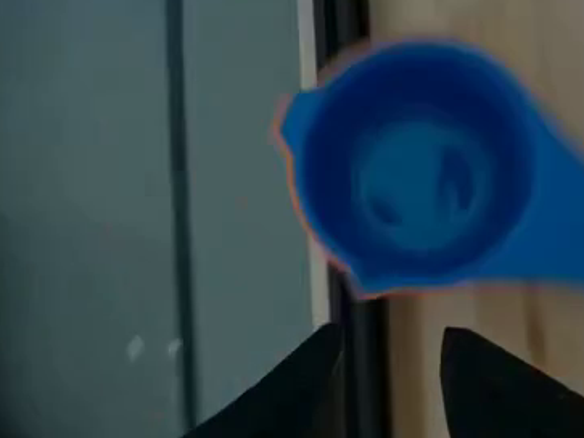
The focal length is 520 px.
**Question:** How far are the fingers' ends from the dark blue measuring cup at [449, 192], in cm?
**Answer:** 8.8 centimetres in a straight line.

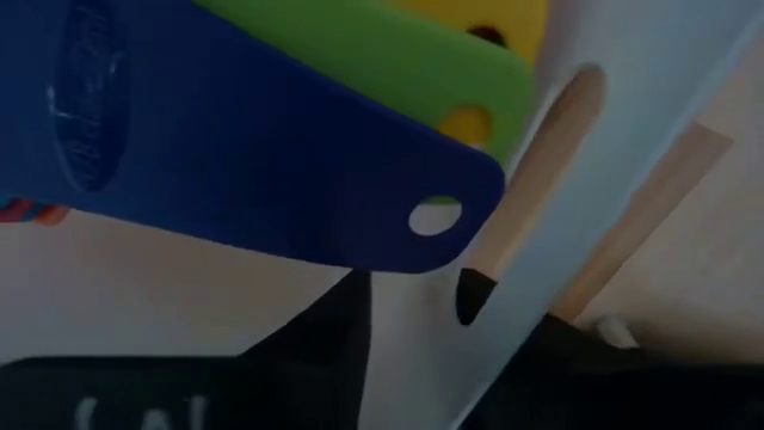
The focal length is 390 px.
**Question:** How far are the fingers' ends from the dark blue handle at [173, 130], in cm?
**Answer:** 7.4 centimetres in a straight line.

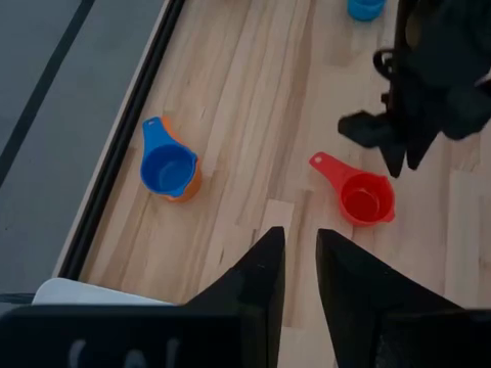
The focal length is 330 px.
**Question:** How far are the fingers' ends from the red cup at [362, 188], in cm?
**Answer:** 41.1 centimetres in a straight line.

